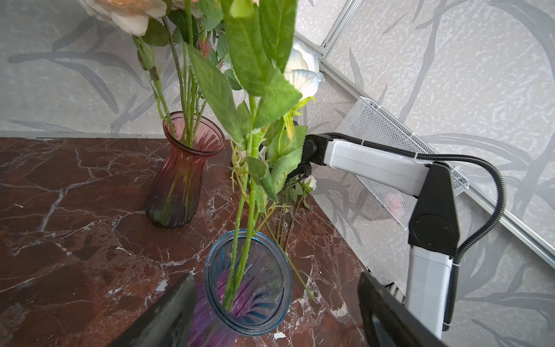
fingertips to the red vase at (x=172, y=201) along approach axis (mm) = 252
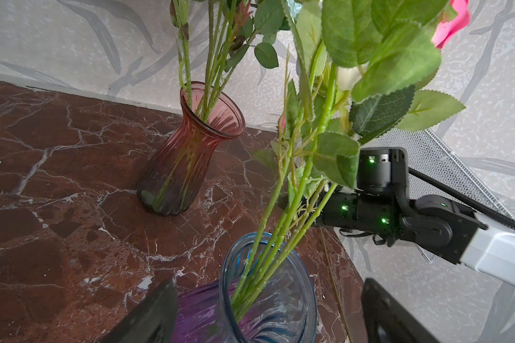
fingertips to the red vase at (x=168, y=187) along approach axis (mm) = 247
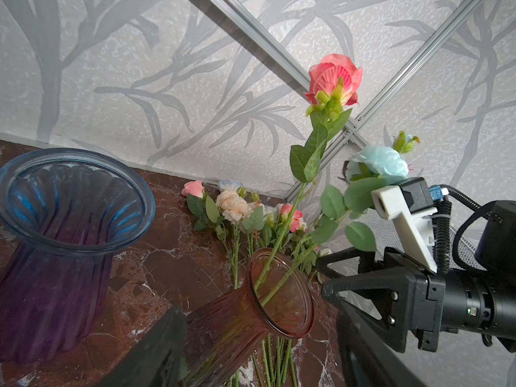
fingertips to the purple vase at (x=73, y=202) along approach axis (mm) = 114
